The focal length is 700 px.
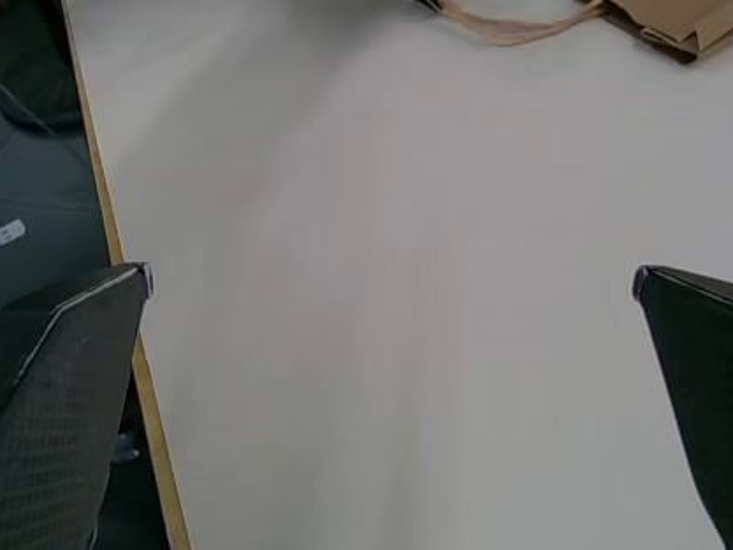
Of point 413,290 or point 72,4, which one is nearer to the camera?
point 413,290

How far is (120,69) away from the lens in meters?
0.40

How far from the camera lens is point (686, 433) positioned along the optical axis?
0.302ft

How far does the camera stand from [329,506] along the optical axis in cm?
22.9

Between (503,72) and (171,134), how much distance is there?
18.2 centimetres

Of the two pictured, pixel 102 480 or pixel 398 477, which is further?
pixel 398 477

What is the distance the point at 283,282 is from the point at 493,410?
0.322 ft

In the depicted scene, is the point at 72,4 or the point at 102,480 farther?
the point at 72,4

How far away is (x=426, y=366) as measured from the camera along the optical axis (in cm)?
25.8

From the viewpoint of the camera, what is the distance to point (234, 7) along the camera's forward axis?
0.43 m

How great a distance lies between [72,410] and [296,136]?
291 millimetres

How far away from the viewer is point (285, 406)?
25.1 cm

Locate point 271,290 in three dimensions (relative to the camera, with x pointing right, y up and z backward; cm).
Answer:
(-3.9, -0.6, -28.4)

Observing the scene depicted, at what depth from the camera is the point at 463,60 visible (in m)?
0.38

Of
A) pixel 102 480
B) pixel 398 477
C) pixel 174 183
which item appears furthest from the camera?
pixel 174 183

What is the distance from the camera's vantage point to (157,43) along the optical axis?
1.355ft

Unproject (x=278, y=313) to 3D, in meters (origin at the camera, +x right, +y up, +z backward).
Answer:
(-0.035, -0.015, -0.277)

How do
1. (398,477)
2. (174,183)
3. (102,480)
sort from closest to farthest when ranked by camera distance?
(102,480) → (398,477) → (174,183)

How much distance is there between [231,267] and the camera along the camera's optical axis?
29.3cm

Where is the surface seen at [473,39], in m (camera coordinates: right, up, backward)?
(0.062, 0.137, -0.394)

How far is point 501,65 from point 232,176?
0.16 m

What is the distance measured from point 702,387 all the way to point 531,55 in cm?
32.7

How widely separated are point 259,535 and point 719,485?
168 mm
